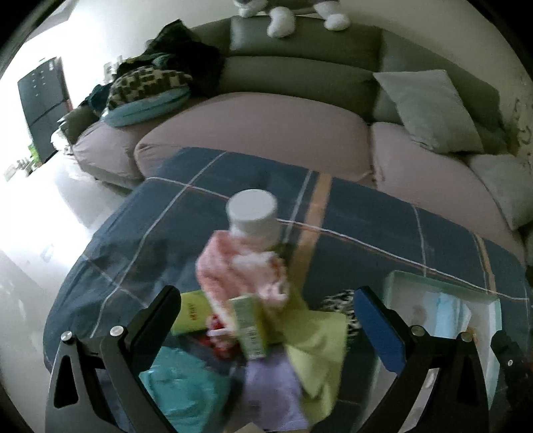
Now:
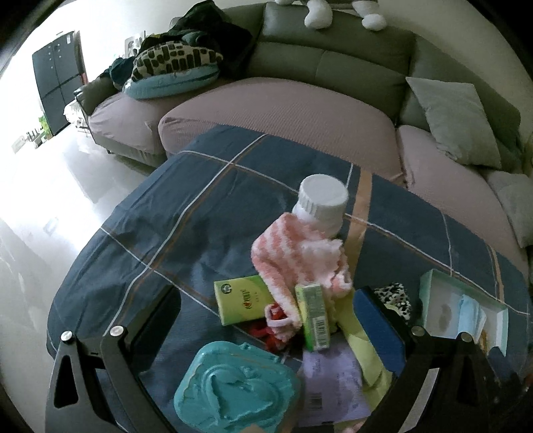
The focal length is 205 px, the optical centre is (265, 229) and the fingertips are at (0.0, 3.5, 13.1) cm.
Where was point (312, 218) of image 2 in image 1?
[241, 233]
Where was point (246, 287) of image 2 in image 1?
[192, 300]
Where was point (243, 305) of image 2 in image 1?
[189, 317]
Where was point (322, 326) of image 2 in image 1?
[254, 336]
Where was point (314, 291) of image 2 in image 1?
[241, 303]
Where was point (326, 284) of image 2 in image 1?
[262, 296]
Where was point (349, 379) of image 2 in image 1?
[288, 389]
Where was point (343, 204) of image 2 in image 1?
[270, 216]
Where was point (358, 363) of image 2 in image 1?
[298, 374]
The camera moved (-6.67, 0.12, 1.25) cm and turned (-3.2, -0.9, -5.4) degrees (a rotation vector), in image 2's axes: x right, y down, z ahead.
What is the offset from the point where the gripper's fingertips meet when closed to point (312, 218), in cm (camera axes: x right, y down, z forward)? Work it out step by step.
Same point in image 1: (241, 233)
Lens distortion: small
With the camera's turn undone = (241, 233) rotated by (3.2, 0.9, 5.4) degrees = (245, 219)
Parallax in x = 245 − 312 = -67 px
Pixels from centre = 245 − 265 = -20 px
Depth = (focal length × move right − pixels from centre × move ahead) ÷ parallax = (205 × (-6.67) − (-20) × 1.25) ÷ (-67) = (-1367.35 − (-25)) ÷ (-67) = -1342.35 ÷ (-67) = 20.0 cm
Right of the camera = (x − centre x) × depth ÷ focal length = (312 − 265) × 20.0 ÷ 205 = 4.6 cm
Down from the camera = (y − centre y) × depth ÷ focal length = (218 − 229) × 20.0 ÷ 205 = -1.1 cm
From the fingertips = (right, down, depth) − fingertips = (4.6, -1.1, 20.0) − (0.0, 3.5, 13.1) = (4.6, -4.6, 6.9) cm
Between the fingers? no
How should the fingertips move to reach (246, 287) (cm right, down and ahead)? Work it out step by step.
Same point in image 1: (192, 300)
Lens distortion: too large to triangulate
Estimated depth ≈ 20.5 cm
Right of the camera ≈ -2.0 cm
Down from the camera ≈ 6.0 cm
From the fingertips = (right, down, depth) − fingertips = (-2.0, 6.0, 20.5) − (0.0, 3.5, 13.1) = (-2.0, 2.5, 7.4) cm
Between the fingers? no
